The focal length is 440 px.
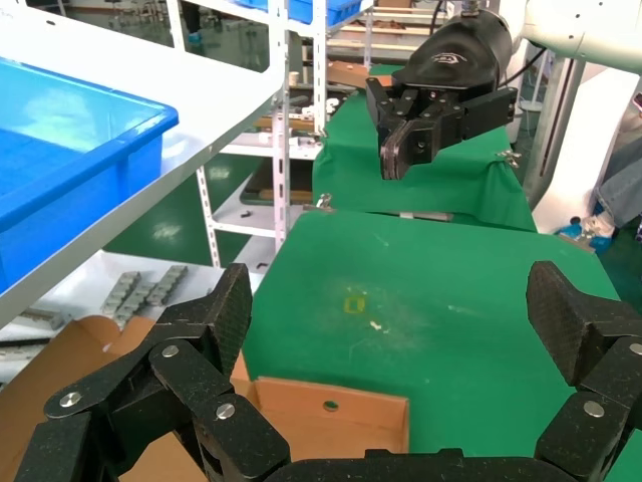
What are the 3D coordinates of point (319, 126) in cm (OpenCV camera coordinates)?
(-0.1, -38.1, 146.1)

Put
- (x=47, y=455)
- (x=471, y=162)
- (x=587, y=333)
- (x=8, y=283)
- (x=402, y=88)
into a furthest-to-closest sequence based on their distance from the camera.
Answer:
(x=471, y=162), (x=402, y=88), (x=8, y=283), (x=587, y=333), (x=47, y=455)

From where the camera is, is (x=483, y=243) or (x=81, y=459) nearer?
(x=81, y=459)

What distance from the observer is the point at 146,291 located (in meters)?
0.884

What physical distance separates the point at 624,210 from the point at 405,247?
52.41 inches

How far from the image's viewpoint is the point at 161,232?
227.0 centimetres

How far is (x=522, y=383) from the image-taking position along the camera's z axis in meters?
0.559

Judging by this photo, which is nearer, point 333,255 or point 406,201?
point 333,255

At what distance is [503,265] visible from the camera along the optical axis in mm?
781

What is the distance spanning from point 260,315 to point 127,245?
171.8 cm

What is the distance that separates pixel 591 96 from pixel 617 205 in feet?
1.437

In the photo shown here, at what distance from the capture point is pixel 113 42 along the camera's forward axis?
0.738m

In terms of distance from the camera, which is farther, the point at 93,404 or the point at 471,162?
the point at 471,162

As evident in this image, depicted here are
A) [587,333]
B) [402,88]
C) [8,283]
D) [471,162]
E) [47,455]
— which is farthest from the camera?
[471,162]

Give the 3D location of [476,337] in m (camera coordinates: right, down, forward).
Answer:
(0.233, 0.144, 0.629)

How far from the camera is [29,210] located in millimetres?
284

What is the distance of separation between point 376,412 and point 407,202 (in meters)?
1.097

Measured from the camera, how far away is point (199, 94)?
0.694 meters

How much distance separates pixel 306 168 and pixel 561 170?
1.062m

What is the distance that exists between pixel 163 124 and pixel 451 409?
1.502ft

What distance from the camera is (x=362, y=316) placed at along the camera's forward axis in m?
0.670

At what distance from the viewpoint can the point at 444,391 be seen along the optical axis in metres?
0.552

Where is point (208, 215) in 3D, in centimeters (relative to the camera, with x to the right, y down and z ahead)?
(-44.1, -10.1, 177.6)
